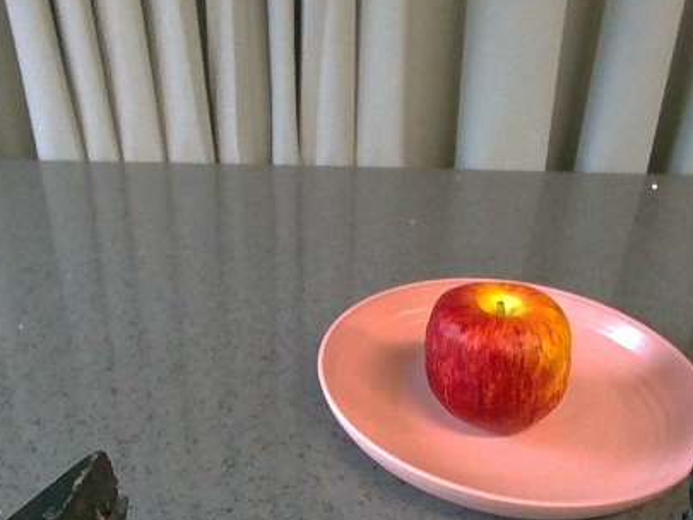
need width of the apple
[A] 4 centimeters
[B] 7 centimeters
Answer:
B
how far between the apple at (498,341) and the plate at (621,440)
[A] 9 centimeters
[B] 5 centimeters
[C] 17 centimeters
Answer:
A
